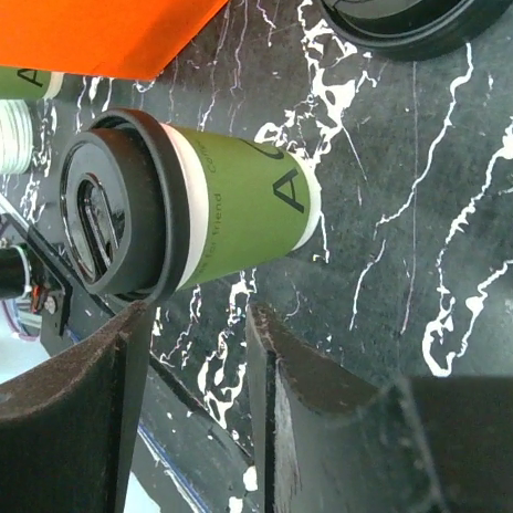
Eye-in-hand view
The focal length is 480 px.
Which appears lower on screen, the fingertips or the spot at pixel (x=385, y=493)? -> the spot at pixel (x=385, y=493)
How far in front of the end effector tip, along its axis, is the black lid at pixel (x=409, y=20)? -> 107 millimetres
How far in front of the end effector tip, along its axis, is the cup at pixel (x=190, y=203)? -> 54 millimetres
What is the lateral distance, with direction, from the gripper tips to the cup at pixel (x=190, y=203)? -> 3 millimetres left
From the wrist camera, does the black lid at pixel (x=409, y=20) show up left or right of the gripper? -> right
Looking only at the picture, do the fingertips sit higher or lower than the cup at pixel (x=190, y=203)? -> lower
